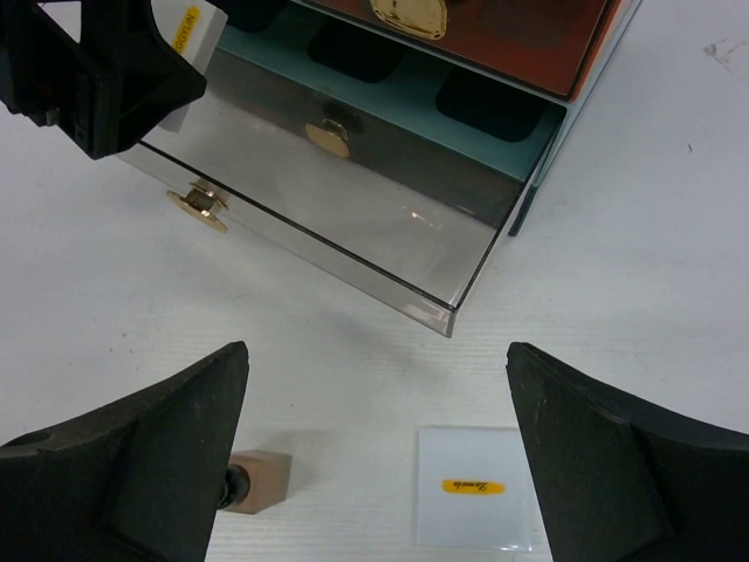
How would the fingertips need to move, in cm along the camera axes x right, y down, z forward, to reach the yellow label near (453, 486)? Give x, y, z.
(5.3, 11.7, 16.8)
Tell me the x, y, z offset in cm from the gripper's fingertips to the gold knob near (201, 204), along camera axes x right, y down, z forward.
(-10.2, -7.0, 11.9)
